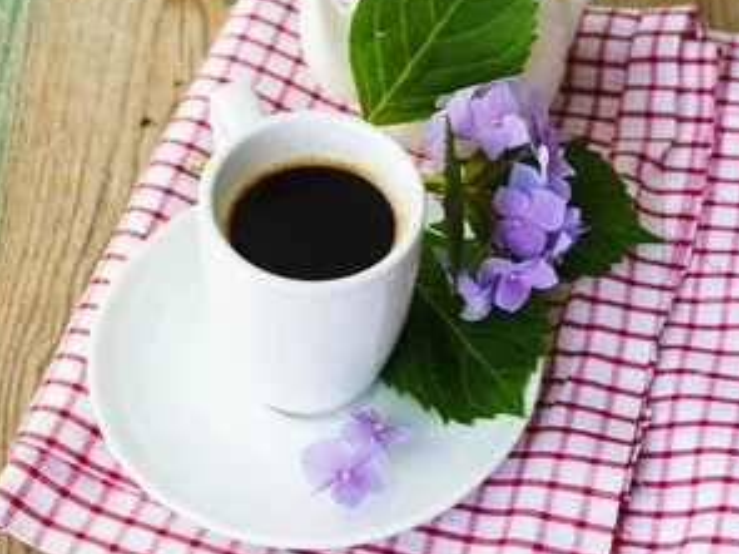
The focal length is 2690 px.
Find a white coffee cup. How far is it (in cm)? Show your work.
Location: (284, 309)
Opposite edges: (289, 114), (319, 409)
Apparent span = sqrt((319 - 289)^2 + (409 - 114)^2) = 297 px
True span: about 8.2 cm
Depth = focal length * true span / apparent span = 2690 * 8.2 / 297 = 74.3 cm
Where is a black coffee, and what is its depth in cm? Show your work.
Location: (311, 221)
Opposite edges: (229, 219), (394, 224)
Apparent span = sqrt((394 - 229)^2 + (224 - 219)^2) = 165 px
True span: about 4.6 cm
Depth = focal length * true span / apparent span = 2690 * 4.6 / 165 = 75.0 cm
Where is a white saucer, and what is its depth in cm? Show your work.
Location: (249, 437)
Opposite edges: (93, 347), (439, 512)
Apparent span = sqrt((439 - 93)^2 + (512 - 347)^2) = 383 px
True span: about 10.8 cm
Depth = focal length * true span / apparent span = 2690 * 10.8 / 383 = 75.9 cm
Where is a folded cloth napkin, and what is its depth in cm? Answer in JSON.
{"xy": [737, 352], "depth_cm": 80.3}
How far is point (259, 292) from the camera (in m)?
0.723
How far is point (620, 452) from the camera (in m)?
0.772
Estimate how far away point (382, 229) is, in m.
0.749
